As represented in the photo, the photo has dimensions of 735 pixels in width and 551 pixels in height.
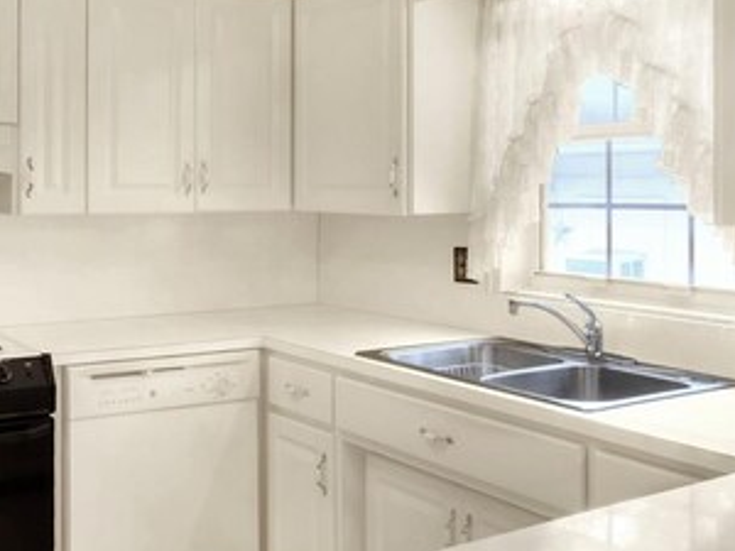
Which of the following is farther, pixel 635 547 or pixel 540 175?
pixel 540 175

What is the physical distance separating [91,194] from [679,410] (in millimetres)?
1933

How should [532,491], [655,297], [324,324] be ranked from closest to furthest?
[532,491], [655,297], [324,324]

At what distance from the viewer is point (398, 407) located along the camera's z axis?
108 inches

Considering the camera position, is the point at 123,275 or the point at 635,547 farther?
the point at 123,275

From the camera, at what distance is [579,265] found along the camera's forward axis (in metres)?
3.23

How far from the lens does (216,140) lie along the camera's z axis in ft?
11.6

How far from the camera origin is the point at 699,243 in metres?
2.84

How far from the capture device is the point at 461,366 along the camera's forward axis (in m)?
3.14

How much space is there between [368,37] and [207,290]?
1.18 metres

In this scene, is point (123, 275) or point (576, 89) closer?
point (576, 89)

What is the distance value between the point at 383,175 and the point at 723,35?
1.30 m

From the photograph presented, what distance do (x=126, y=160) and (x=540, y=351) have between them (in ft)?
4.83

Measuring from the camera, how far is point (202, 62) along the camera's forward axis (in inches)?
137

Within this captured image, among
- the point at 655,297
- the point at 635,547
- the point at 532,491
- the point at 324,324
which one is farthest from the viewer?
the point at 324,324

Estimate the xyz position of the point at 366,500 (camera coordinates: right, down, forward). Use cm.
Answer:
(-1, 65, 300)

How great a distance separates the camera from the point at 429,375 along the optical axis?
8.68 feet

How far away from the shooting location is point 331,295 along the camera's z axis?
13.5 ft

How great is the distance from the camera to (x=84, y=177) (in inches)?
127

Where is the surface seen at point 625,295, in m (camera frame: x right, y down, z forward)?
(0.75, 0.05, 3.04)

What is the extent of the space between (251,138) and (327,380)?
41.8 inches

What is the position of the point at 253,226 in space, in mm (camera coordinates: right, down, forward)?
(-455, -196, 3976)

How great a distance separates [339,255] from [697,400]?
189cm
